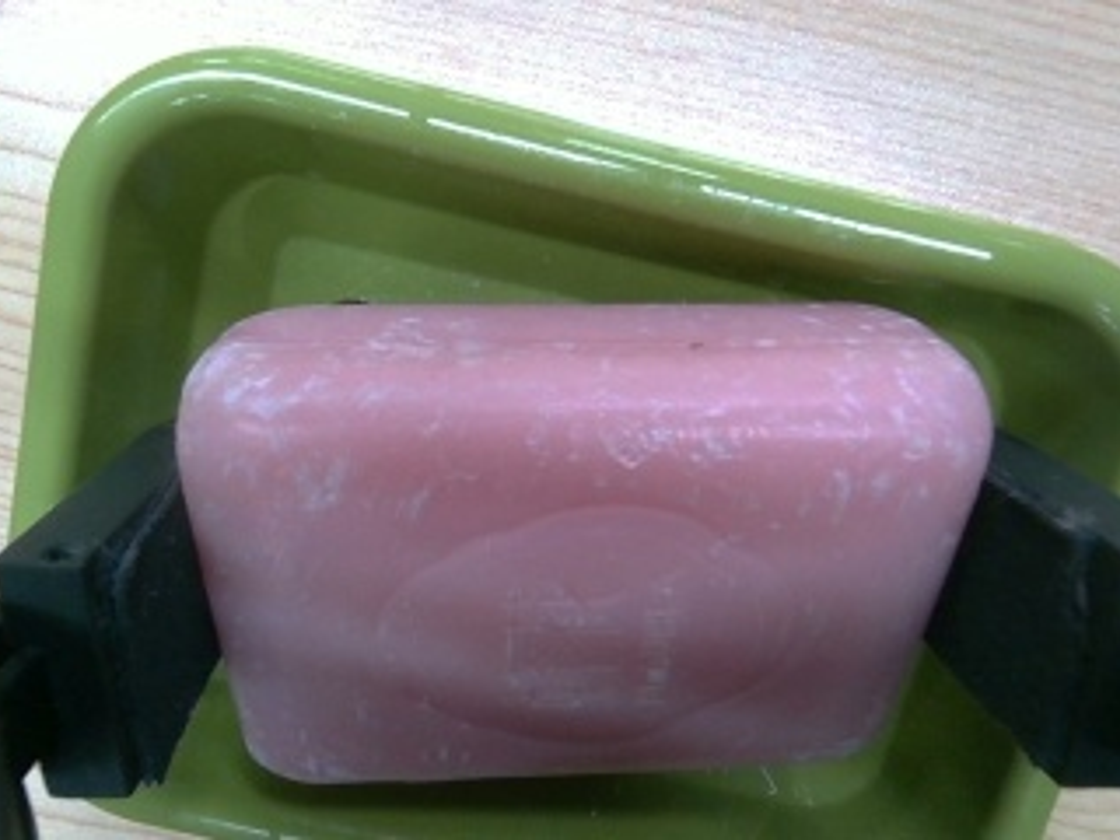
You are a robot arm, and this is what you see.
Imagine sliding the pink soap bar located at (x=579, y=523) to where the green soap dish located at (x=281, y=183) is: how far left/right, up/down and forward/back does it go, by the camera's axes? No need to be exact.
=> 4 cm to the left, 4 cm up, 3 cm forward.
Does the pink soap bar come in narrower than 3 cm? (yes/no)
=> No.
